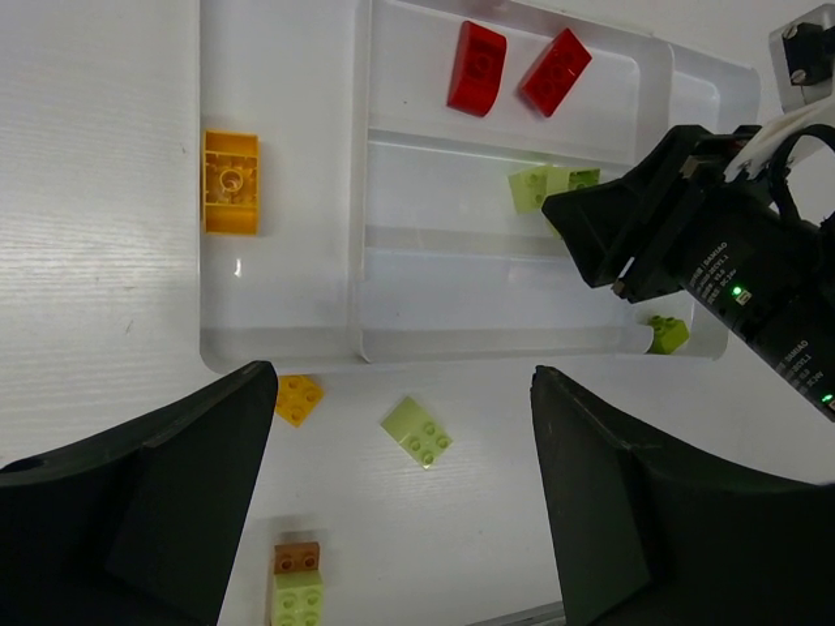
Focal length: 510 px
Between the light green lego located at (410,424) and the light green brick located at (671,331), which sits farther from the robot's fingertips? Answer: the light green brick
Relative to the orange lego located at (300,394), is the gripper on the left side? Answer yes or no. Answer: no
